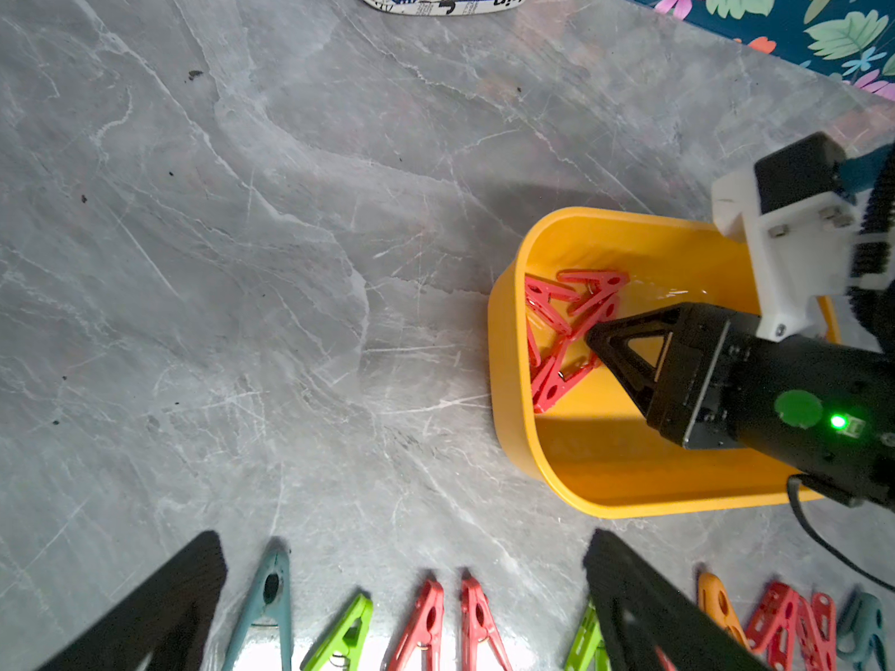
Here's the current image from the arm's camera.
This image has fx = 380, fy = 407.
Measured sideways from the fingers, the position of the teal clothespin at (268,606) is 0.08 m to the left.
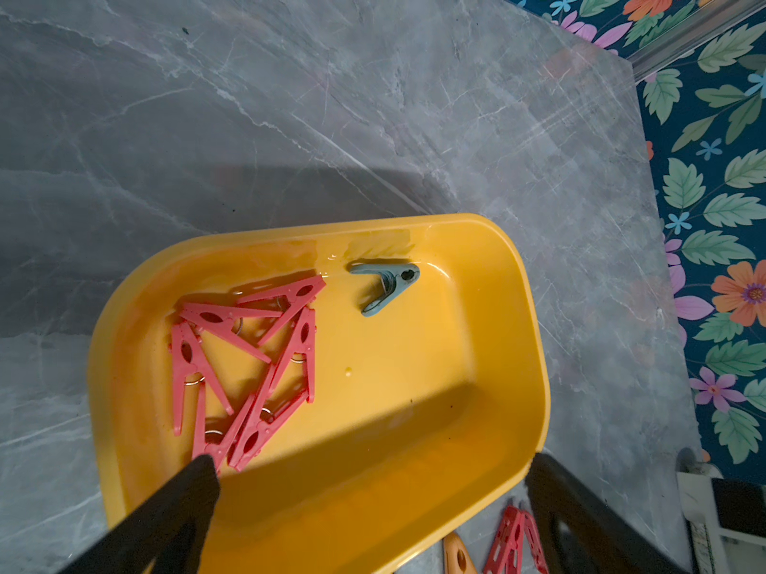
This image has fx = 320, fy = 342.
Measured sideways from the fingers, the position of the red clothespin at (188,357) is 0.10 m to the left.
